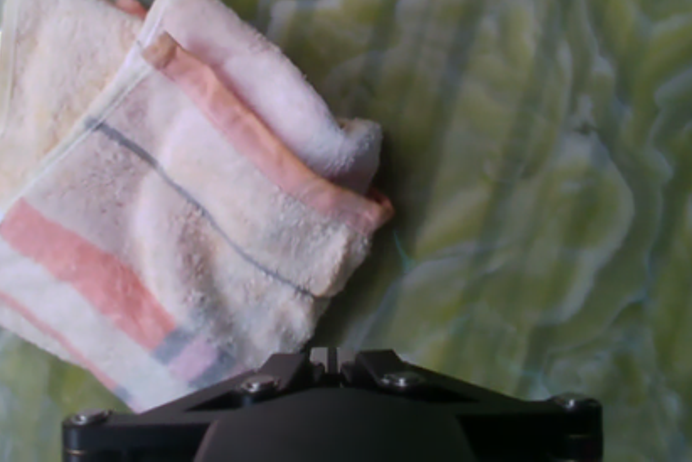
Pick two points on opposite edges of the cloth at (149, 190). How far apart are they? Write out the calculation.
True size ≈ 18.5 cm
Edges: (51, 351), (250, 28)
Size in pixels = sqrt((250 - 51)^2 + (351 - 28)^2) = 379 px
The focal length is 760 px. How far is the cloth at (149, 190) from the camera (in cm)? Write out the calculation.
Depth = focal length * true size / size in pixels = 760 * 18.5 / 379 = 37.1 cm
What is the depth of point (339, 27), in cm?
37.9
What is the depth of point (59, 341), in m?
0.36
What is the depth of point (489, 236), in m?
0.38
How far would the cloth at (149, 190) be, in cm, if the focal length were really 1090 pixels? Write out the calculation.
Depth = focal length * true size / size in pixels = 1090 * 18.5 / 379 = 53.2 cm
